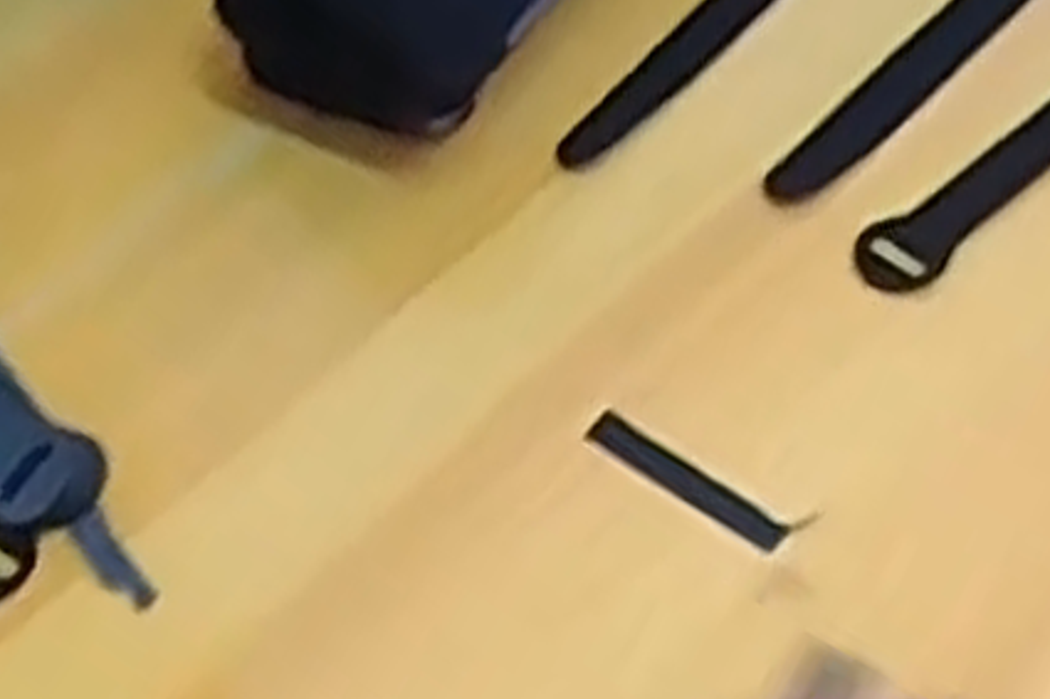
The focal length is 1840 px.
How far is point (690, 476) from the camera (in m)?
0.484
